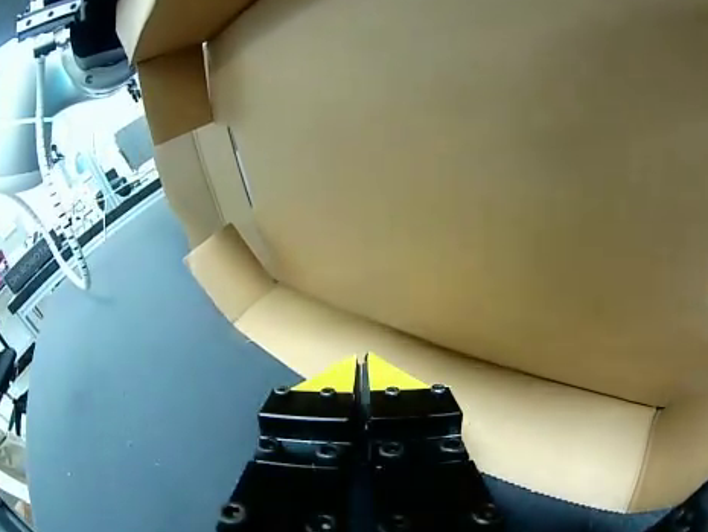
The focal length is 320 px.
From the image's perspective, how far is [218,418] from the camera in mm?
113

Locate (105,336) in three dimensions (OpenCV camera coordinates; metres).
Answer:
(-0.194, 0.058, 0.191)

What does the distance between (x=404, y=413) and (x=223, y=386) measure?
9.0 centimetres

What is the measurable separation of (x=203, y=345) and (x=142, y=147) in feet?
9.75

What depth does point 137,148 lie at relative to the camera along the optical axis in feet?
7.34

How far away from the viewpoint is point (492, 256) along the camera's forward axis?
9.2 cm

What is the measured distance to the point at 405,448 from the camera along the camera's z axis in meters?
0.07

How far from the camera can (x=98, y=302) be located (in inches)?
9.76

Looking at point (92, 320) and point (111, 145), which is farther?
point (111, 145)

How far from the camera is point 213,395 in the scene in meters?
0.12

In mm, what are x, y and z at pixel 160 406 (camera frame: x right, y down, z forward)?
(-94, 69, 125)

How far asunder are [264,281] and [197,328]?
50mm

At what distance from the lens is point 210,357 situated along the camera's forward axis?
0.15m

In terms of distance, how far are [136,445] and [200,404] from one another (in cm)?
4.4

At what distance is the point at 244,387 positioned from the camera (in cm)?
12.7

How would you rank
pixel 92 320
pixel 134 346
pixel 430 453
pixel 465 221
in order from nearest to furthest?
pixel 430 453 < pixel 465 221 < pixel 134 346 < pixel 92 320

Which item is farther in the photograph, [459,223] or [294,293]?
[294,293]

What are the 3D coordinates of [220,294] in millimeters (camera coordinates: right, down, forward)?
(-75, 17, 168)

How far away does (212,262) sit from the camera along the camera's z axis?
171 millimetres

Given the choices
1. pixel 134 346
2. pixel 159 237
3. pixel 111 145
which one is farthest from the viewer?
pixel 111 145

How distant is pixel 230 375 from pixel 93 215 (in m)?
1.40

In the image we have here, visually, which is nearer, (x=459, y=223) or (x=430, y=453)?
(x=430, y=453)
